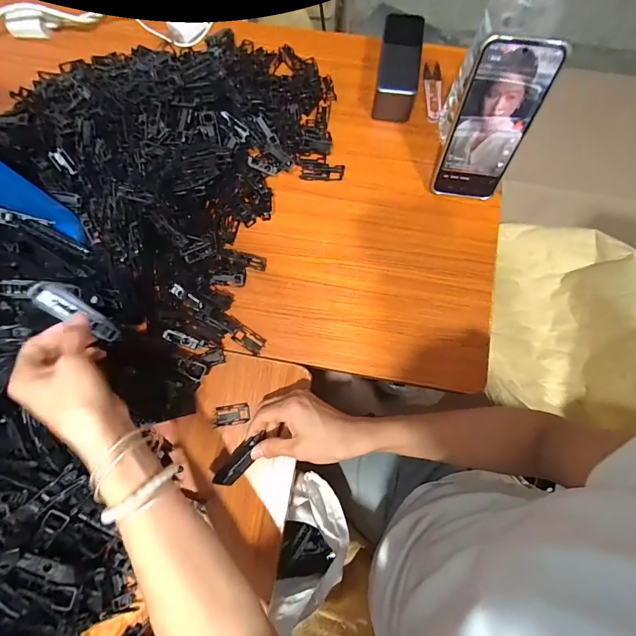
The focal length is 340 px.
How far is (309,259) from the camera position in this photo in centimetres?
44.0

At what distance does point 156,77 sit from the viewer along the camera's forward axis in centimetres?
39.5

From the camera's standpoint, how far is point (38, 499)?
13.07 inches

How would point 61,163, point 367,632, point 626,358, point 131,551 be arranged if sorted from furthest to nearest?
point 626,358, point 61,163, point 367,632, point 131,551

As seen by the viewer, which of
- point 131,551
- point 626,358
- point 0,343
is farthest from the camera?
point 626,358

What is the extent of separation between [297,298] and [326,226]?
10.6cm

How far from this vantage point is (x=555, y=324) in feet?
2.781

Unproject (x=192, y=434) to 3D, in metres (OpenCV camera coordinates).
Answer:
(-0.145, 0.134, 0.395)

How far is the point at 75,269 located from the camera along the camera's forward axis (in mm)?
388

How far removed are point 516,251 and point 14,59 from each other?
1078 mm

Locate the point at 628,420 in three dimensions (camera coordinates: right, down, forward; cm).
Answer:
(57.4, 18.9, 63.2)

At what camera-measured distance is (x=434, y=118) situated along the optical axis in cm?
47.3

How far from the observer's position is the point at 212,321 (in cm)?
40.0

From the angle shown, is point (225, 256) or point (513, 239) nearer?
point (225, 256)

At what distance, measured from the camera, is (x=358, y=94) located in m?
0.493

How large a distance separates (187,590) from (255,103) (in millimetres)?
504

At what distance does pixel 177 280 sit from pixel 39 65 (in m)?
0.448

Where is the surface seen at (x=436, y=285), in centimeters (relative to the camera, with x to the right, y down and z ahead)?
(15.0, -4.2, 43.3)

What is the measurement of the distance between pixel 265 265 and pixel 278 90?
0.243m

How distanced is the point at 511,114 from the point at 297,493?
0.501 metres

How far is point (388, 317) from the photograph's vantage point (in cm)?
41.8

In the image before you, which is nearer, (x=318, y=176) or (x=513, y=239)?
(x=318, y=176)

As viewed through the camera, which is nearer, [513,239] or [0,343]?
[0,343]
